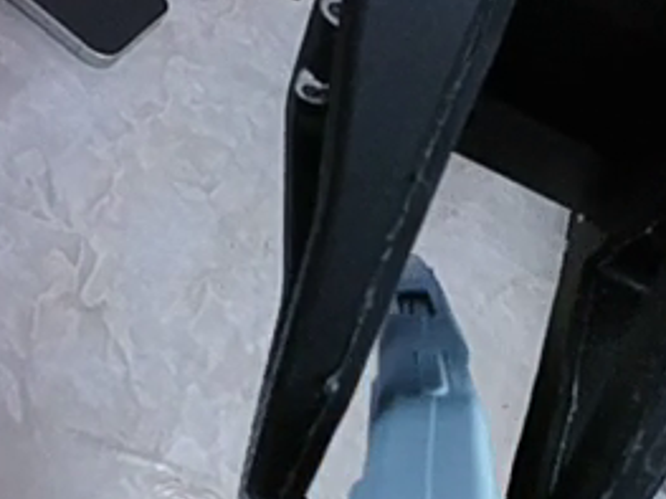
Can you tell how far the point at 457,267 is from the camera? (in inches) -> 18.3 inches
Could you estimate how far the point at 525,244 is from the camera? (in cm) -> 52.4 centimetres
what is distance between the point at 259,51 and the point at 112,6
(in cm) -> 9.2 centimetres
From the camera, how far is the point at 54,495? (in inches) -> 10.3 inches
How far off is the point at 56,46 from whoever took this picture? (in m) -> 0.375 metres
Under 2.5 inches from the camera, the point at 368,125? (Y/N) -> N
